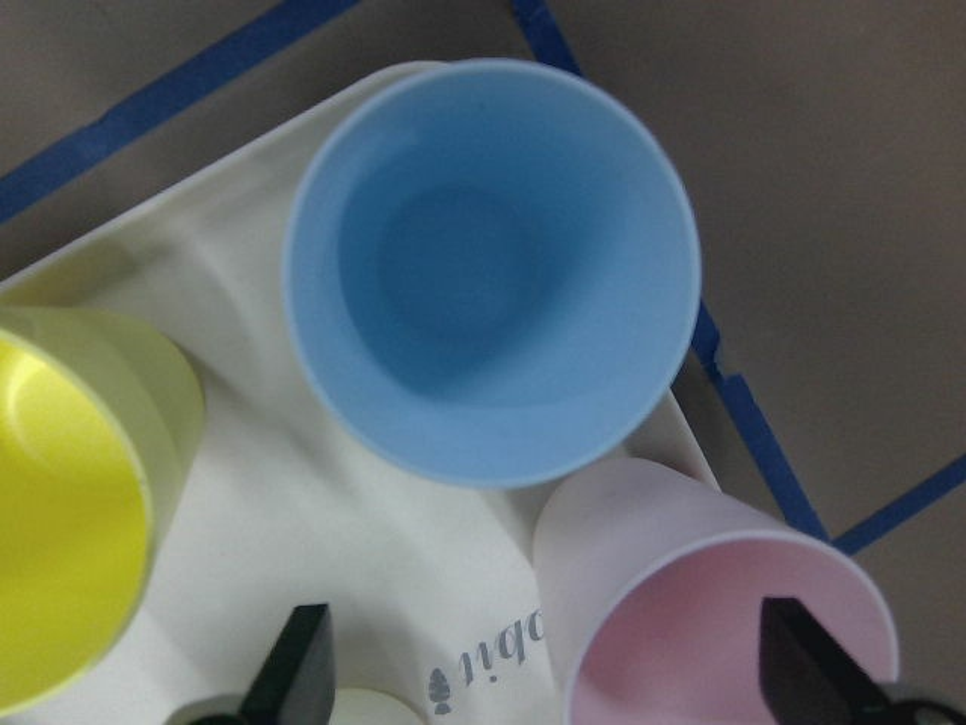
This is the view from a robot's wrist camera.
In a top-to-bottom list of what's in the photo, would the IKEA cup near (106, 393) be placed ahead of the light blue cup near (494, 268)?
no
After a horizontal flip of the image, would the light blue cup near (494, 268) sit on the left side of the IKEA cup near (106, 393)?
yes
If the IKEA cup near (106, 393) were moved to the other side of the light blue cup near (494, 268), which way would it travel in the picture, left or right?
right
